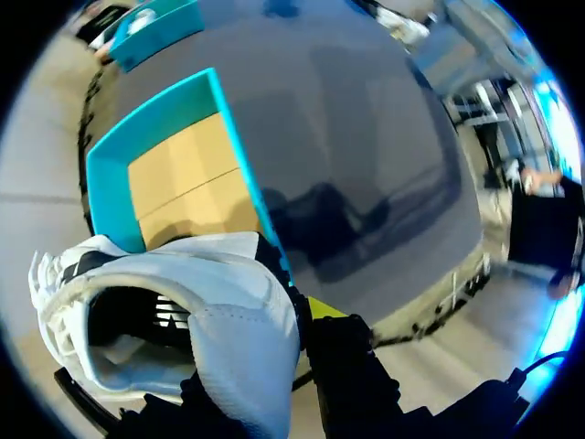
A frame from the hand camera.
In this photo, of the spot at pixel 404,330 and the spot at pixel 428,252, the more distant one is the spot at pixel 404,330.
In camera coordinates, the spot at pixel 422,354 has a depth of 94.6 cm.
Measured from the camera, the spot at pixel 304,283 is 38.2 cm away.
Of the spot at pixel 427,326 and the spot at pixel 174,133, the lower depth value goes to the spot at pixel 174,133.
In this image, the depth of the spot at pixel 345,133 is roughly 37.7 cm.
